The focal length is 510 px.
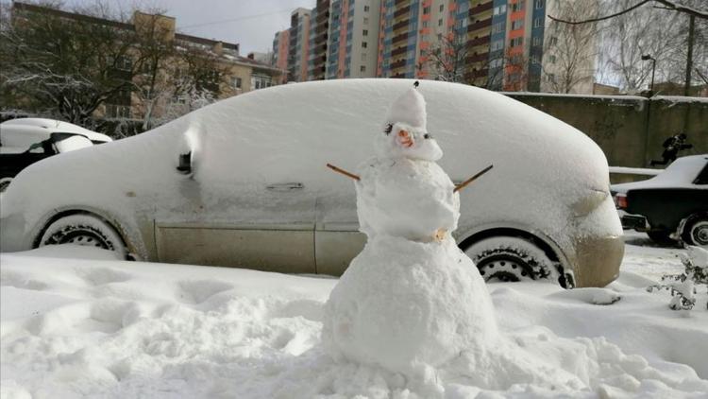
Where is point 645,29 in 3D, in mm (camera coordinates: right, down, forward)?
(12468, -7254, 21797)

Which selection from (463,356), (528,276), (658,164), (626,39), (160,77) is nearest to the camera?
(463,356)

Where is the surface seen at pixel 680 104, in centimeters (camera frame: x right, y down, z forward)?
(1022, -297, 1596)

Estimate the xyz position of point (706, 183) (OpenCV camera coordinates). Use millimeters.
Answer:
(5594, -247, 8078)

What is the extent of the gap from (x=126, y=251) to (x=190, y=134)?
1.05 meters

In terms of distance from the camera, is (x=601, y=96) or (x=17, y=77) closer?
(x=601, y=96)

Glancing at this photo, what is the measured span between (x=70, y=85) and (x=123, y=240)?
2667cm

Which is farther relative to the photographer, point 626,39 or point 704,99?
point 626,39

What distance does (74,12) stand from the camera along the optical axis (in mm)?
28344

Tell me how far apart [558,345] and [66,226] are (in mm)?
3668

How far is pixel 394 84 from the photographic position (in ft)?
13.8

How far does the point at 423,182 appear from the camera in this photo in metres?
2.17

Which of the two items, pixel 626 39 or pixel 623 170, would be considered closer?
pixel 623 170

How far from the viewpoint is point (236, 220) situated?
3.89 m

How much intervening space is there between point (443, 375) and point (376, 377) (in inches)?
11.5

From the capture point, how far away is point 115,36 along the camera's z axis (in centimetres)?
2866

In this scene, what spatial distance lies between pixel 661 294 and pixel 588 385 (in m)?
1.86

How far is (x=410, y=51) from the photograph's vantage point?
72.8 meters

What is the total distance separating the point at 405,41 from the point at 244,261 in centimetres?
7313

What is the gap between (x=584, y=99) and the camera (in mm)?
16281

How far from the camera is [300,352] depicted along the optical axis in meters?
2.71

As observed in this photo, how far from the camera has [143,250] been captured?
4.00m

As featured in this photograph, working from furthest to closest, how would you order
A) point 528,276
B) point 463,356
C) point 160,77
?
point 160,77 > point 528,276 > point 463,356
